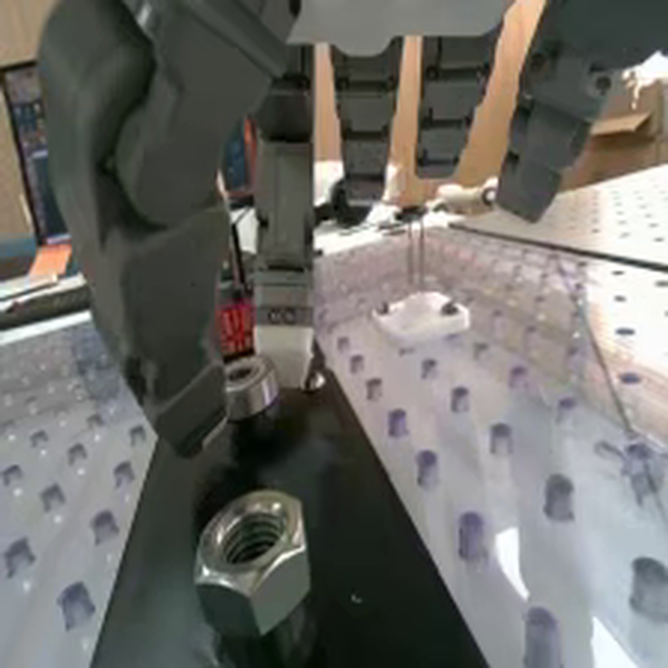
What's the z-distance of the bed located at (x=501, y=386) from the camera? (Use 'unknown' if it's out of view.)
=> unknown
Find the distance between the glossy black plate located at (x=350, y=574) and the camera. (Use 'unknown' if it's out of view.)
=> 8.3 cm
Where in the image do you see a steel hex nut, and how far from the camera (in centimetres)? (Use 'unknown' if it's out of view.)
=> (x=257, y=562), 6.5 cm
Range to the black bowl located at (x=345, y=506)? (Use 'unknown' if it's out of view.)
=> unknown
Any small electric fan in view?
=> No
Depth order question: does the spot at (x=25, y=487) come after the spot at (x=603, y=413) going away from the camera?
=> Yes
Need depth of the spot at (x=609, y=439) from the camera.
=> 11.3 cm
